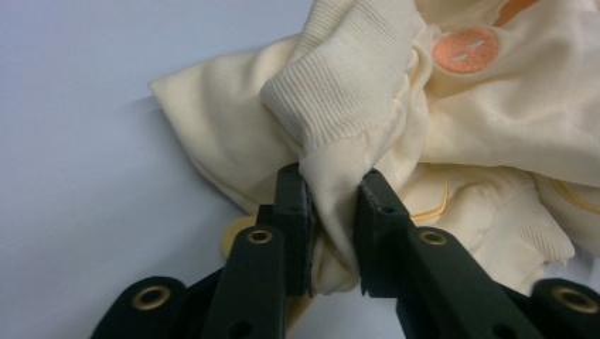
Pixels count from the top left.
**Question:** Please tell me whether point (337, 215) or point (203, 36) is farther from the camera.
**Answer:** Point (203, 36)

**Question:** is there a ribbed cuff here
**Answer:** Yes

